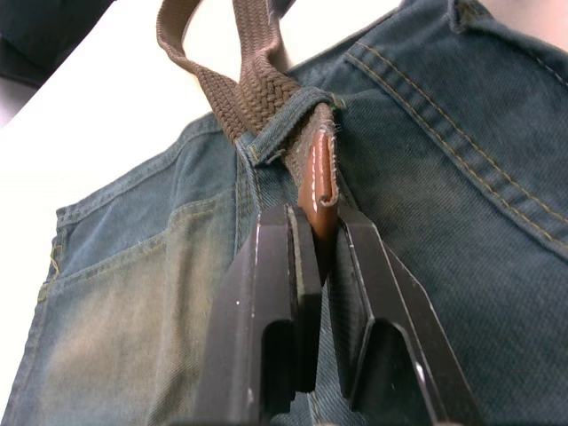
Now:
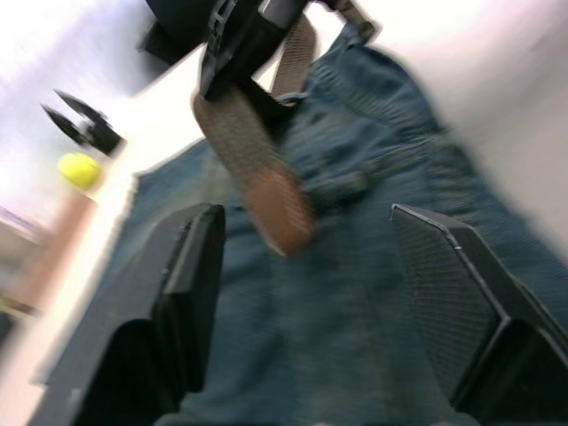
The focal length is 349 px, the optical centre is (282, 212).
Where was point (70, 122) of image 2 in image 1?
out of view
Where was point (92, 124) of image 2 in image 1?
out of view
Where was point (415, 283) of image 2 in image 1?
on the gripper
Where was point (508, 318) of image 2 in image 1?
on the gripper
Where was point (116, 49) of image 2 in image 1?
out of view
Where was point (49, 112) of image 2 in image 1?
out of view
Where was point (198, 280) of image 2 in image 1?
on the gripper
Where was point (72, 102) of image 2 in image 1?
out of view
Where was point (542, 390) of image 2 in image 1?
on the gripper
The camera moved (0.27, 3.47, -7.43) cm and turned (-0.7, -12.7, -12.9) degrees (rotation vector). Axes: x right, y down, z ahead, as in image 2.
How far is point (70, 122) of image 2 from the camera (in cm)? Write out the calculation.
Same point in image 1: out of view, so can't triangulate
Depth by eye ≈ 64.5 cm
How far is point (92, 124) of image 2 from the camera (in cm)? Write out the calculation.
Same point in image 1: out of view, so can't triangulate
Depth by eye ≈ 65.8 cm
